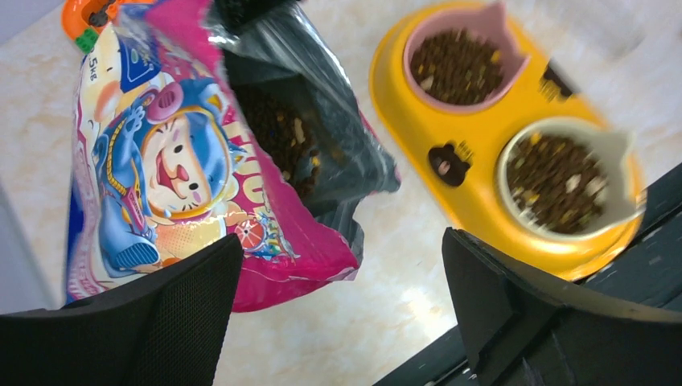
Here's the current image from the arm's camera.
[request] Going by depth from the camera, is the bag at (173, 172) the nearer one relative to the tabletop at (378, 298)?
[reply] yes
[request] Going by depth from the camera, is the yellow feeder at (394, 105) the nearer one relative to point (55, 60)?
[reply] yes
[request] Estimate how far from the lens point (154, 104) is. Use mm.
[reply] 249
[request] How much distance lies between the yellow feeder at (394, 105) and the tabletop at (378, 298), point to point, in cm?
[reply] 22.6
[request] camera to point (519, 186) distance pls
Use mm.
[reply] 365
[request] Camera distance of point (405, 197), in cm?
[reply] 41.5
